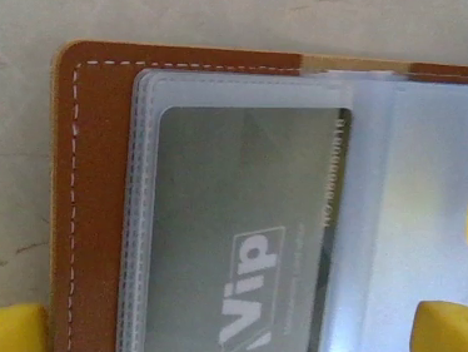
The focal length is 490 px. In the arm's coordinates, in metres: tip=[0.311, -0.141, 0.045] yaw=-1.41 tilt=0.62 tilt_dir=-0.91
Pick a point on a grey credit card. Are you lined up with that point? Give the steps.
Grey credit card: at (234, 254)
Going straight down, the gripper lands at: (192, 296)
Offset right in the picture: about 0.010 m
Offset up in the picture: about 0.006 m
Picture right, in the arm's axes = (cos(yaw), sin(yaw)) = (cos(-1.41), sin(-1.41)) = (0.160, -0.987)
Picture up, in the arm's axes = (-sin(yaw), cos(yaw)) = (0.987, 0.160)
Move = offset right * picture right + offset up * picture up = 0.010 * (0.160, -0.987) + 0.006 * (0.987, 0.160) = (0.008, -0.009) m
Goal = tip + move = (0.311, -0.141) + (0.008, -0.009) = (0.319, -0.150) m
Distance to move = sqrt(0.008^2 + (-0.009)^2) = 0.012 m
Lined up (within 0.02 m)? 0.012 < 0.02, so yes
